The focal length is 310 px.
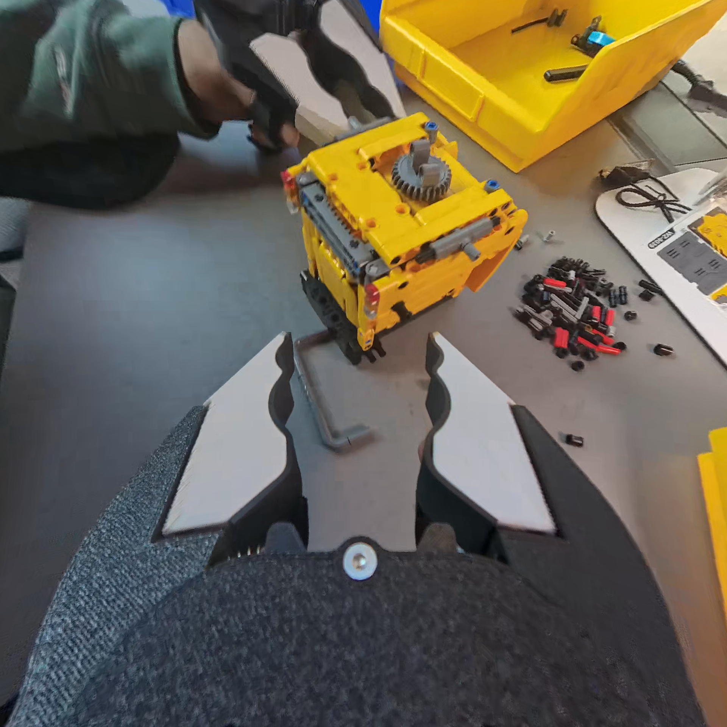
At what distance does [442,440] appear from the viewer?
79 millimetres

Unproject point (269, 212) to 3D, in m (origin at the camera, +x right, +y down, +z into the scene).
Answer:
(-0.082, -0.133, 0.268)

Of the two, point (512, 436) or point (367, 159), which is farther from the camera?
point (367, 159)

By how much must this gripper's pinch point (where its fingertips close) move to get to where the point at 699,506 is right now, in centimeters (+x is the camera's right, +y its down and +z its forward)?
(21.5, 10.6, 4.2)

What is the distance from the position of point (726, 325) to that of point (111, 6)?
50.5cm

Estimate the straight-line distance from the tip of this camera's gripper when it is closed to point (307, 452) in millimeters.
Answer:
90

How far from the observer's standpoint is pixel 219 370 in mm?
211

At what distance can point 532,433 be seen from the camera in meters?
0.081

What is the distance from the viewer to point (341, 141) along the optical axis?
152 millimetres

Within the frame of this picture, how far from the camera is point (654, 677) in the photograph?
0.043 metres

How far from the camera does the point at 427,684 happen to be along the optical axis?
39 mm

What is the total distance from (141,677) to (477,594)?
48 mm

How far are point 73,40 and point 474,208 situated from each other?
0.950 ft

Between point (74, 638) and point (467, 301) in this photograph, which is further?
point (467, 301)

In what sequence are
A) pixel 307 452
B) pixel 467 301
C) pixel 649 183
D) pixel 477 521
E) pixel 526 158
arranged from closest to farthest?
pixel 477 521, pixel 307 452, pixel 467 301, pixel 526 158, pixel 649 183

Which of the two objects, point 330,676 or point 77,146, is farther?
point 77,146

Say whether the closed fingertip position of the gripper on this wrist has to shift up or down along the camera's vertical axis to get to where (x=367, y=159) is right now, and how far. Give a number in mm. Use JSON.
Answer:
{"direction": "up", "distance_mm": 82}

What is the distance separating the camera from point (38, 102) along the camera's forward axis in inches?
8.57

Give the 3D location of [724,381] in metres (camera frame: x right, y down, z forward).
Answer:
(0.273, 0.014, 0.230)

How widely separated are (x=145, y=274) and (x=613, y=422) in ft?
1.186

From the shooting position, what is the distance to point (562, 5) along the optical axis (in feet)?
1.288

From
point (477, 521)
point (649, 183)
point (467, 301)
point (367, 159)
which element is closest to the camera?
point (477, 521)

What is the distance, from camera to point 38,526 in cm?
17.0

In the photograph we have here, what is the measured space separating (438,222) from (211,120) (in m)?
0.238

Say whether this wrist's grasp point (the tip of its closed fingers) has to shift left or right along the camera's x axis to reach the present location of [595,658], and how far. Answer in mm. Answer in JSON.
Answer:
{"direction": "right", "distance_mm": 31}

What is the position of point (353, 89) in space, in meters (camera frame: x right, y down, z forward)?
(-0.006, -0.182, 0.202)

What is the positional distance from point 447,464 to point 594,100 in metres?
0.373
